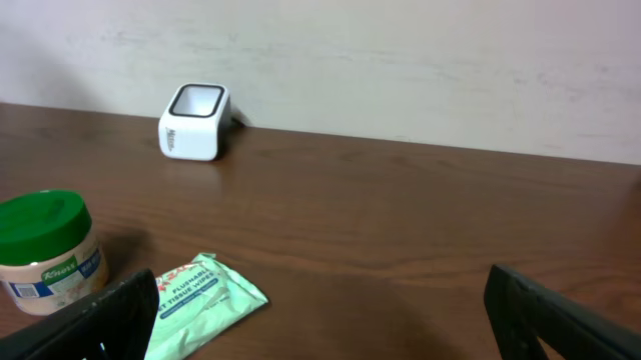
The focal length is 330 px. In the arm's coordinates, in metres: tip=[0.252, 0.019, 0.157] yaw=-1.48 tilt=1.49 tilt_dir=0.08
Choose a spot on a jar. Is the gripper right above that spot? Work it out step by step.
Jar: pixel (54, 270)
Where the gripper would land: below the picture
Error right in the picture: about -0.188 m
Error up in the picture: about 0.106 m
Picture right, in the arm's axes = (cos(yaw), sin(yaw)) = (cos(-1.48), sin(-1.48)) = (0.091, -0.996)
Picture up, in the arm's axes = (-sin(yaw), cos(yaw)) = (0.996, 0.091)
Move = error right * picture right + error up * picture up = -0.188 * (0.091, -0.996) + 0.106 * (0.996, 0.091) = (0.088, 0.197) m
New position = tip + move = (0.252, 0.019) + (0.088, 0.197) = (0.340, 0.216) m
Distance to move = sqrt(0.088^2 + 0.197^2) = 0.216 m
Lined up (within 0.02 m)? 0.216 >= 0.02, so no
